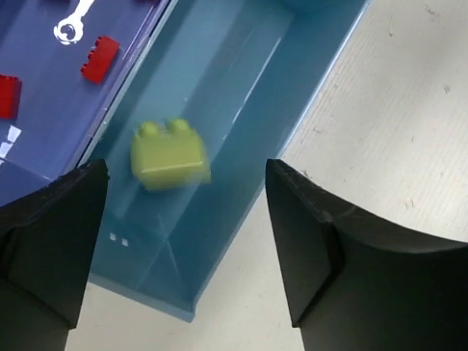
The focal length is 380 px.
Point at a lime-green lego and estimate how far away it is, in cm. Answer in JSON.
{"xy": [169, 156], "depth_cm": 18.4}
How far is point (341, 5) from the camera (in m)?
0.178
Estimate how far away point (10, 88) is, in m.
0.186
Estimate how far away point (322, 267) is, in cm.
8.3
